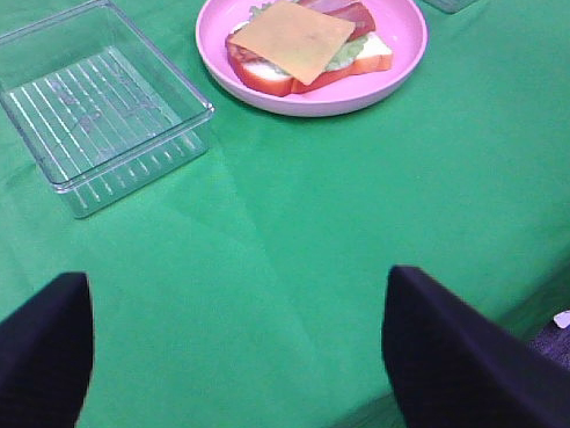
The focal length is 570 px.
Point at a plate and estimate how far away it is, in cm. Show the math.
Pixel: (397, 16)
Endpoints: (196, 38), (426, 38)
Size in pixels = 426 - 196 = 230 px
Actual size ≈ 20.7 cm
Depth = focal length · actual size / size in pixels = 570 · 20.7 / 230 = 51.3 cm
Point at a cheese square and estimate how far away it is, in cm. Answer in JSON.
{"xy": [290, 34], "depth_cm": 51.7}
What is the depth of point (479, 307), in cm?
38.2
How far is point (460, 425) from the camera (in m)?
0.087
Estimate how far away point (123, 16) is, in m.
0.523
